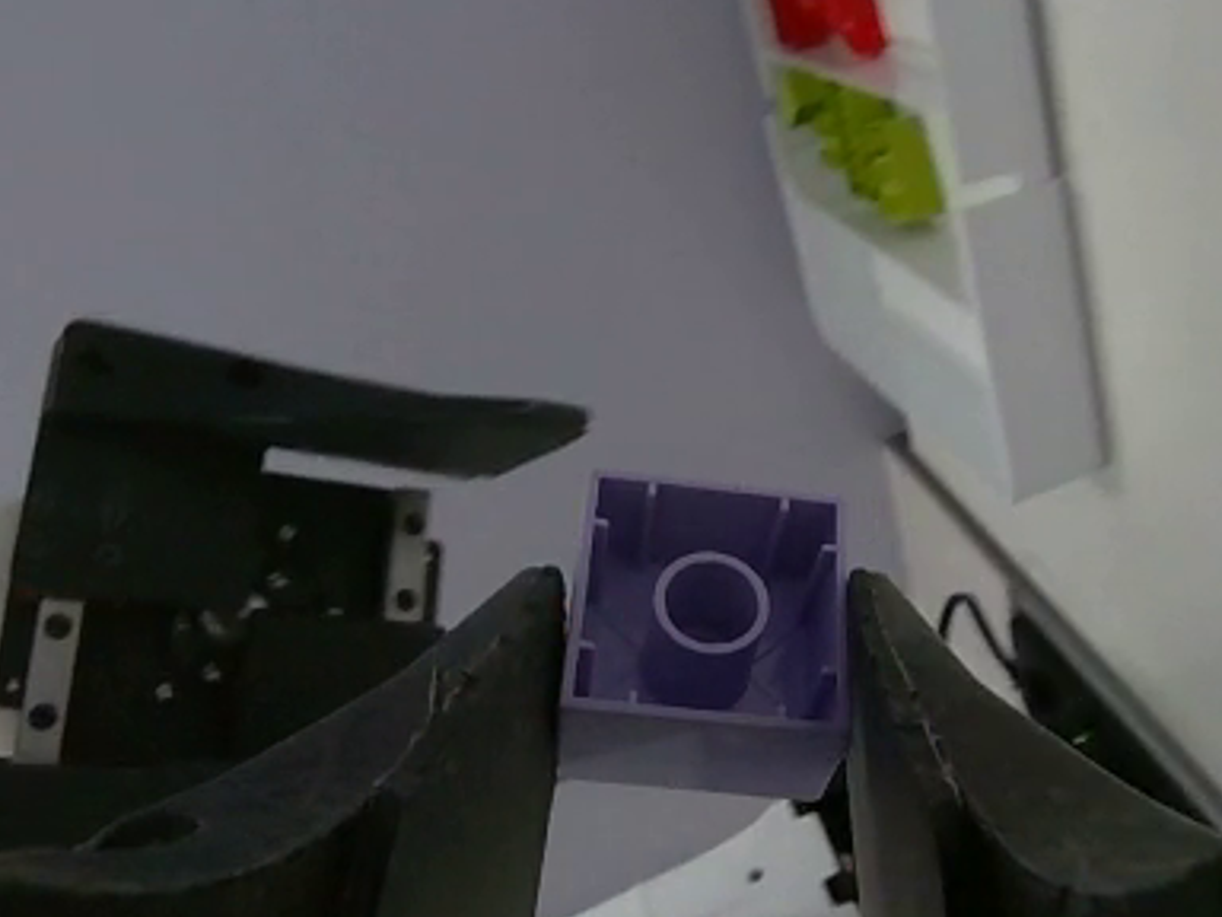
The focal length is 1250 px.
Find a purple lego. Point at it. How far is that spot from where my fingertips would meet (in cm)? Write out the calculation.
Where the fingertips would meet: pixel (706, 591), depth ~ 14.9 cm
Purple lego: pixel (708, 632), depth ~ 15.4 cm
Forward = object depth - fingertip depth = 15.4 - 14.9 = 0.5 cm
Right of the fingertips ~ 0.0 cm
Down from the fingertips ~ 0.6 cm
Straight-line distance = sqrt(forward**2 + right**2 + down**2) = sqrt(0.5**2 + 0.0**2 + 0.6**2) = 0.8 cm
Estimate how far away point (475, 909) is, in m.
0.097
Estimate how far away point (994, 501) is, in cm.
68.7
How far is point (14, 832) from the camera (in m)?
0.244
